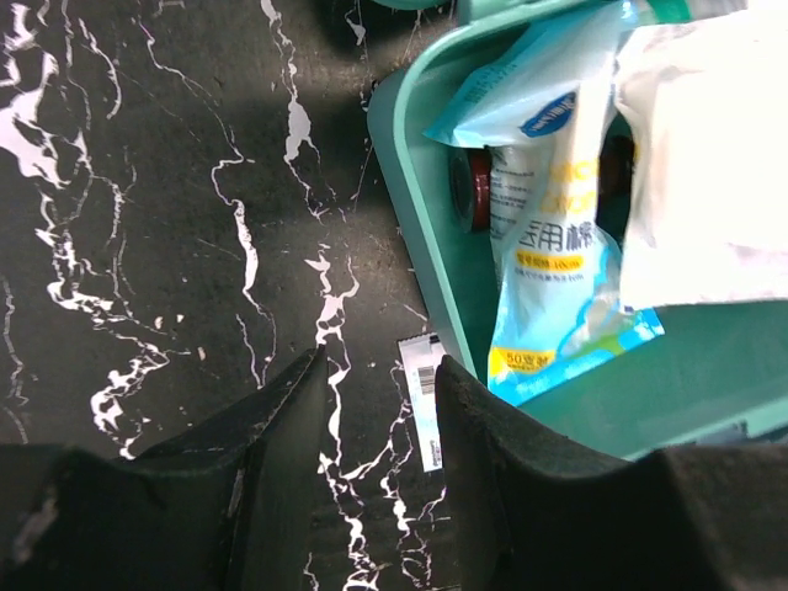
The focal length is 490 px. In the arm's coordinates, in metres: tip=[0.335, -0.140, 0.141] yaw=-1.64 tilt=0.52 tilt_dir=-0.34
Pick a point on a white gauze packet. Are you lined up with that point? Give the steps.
White gauze packet: pixel (702, 86)
Going straight down, the gripper lands at: (349, 253)
Offset right in the picture ~ 0.114 m
Offset up in the picture ~ 0.080 m
Picture right, in the arm's axes = (cos(yaw), sin(yaw)) = (cos(-1.64), sin(-1.64)) = (-0.069, -0.998)
Picture up, in the arm's axes = (-sin(yaw), cos(yaw)) = (0.998, -0.069)
Move = offset right * picture right + offset up * picture up = 0.114 * (-0.069, -0.998) + 0.080 * (0.998, -0.069) = (0.072, -0.119) m
Target = tip + move = (0.335, -0.140) + (0.072, -0.119) = (0.407, -0.259) m
Distance to move = sqrt(0.072**2 + (-0.119)**2) = 0.139 m
Lined up (within 0.02 m)? 0.139 >= 0.02, so no
